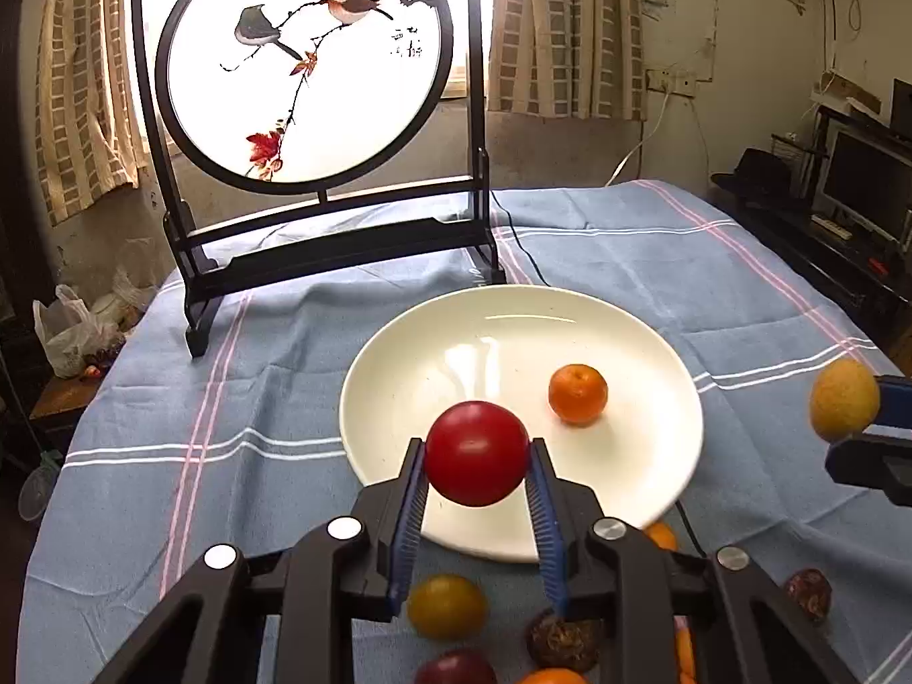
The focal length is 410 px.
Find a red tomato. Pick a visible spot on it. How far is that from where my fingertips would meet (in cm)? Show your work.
Where the fingertips would meet: at (474, 457), depth: about 13.1 cm
Red tomato: at (477, 454), depth: about 10.4 cm
Forward = object depth - fingertip depth = 10.4 - 13.1 = -2.7 cm
Right of the fingertips: about 0.1 cm
Down from the fingertips: about -0.8 cm
Straight-line distance = sqrt(forward^2 + right^2 + down^2) = sqrt((-2.7)^2 + 0.1^2 + (-0.8)^2) = 2.8 cm
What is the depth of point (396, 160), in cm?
101.6
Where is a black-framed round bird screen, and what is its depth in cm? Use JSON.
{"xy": [307, 63], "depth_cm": 29.8}
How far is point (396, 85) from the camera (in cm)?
34.5
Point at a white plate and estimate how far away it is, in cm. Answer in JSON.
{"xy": [413, 370], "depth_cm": 32.9}
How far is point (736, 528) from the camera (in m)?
0.210
